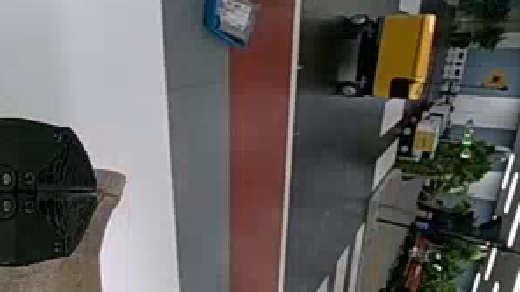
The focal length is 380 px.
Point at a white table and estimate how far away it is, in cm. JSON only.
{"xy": [36, 62], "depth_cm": 36.3}
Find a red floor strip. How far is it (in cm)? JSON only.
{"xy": [257, 167], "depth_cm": 268.1}
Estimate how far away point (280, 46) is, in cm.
260.9
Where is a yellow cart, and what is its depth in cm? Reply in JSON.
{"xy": [404, 55], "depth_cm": 334.0}
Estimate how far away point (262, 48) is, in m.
2.411
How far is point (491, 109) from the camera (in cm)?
1244.4
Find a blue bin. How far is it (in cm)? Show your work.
Location: (213, 13)
Opposite edges: (204, 9), (252, 18)
Size in pixels = √((252 − 204)² + (18 − 9)²) = 49 px
Physical size ≈ 23.9 cm
Distance = focal length × physical size / size in pixels = 380 × 23.9 / 49 = 185.3 cm
